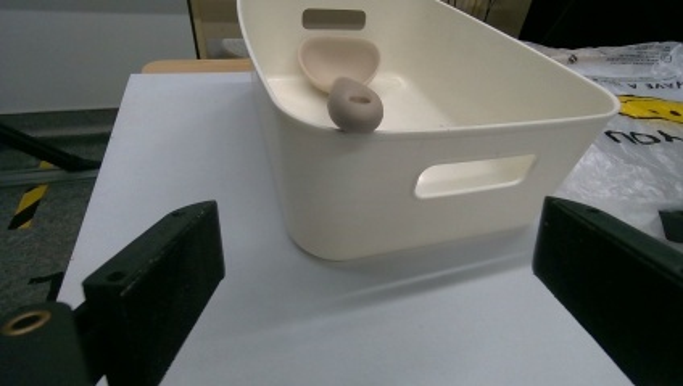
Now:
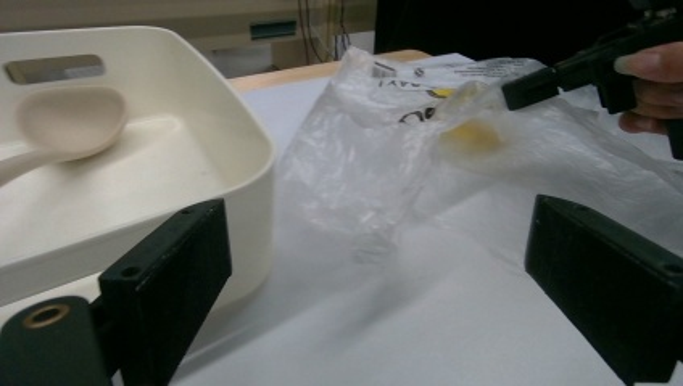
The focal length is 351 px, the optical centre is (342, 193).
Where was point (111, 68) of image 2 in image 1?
[372, 24]
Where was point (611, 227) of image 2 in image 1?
on the gripper
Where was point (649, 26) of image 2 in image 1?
out of view
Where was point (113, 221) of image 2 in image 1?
hidden
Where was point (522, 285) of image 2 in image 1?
out of view
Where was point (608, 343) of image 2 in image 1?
on the gripper
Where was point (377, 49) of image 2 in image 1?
hidden
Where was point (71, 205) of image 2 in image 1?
hidden
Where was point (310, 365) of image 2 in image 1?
hidden
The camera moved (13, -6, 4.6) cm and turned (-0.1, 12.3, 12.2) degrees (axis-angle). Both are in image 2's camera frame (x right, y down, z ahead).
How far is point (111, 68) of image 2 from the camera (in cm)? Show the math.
In image 1: (372, 24)
Lens distortion: small
Corrected for the turn = (372, 24) rotated by (0.1, -12.3, -12.2) degrees = (260, 26)
Disparity in x = 260 − 111 = 149 px
Pixels from centre = 260 − 342 = -82 px
Depth = (focal length × move right − pixels from centre × move ahead) ÷ disparity = (351 × 13 − (-82) × 4.6) ÷ 149 = (4563 − (-377.2)) ÷ 149 = 4940.2 ÷ 149 = 33.2 cm
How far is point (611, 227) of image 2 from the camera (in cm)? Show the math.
In image 1: it moves with the camera, so can't triangulate
Depth by eye ≈ 7.7 cm
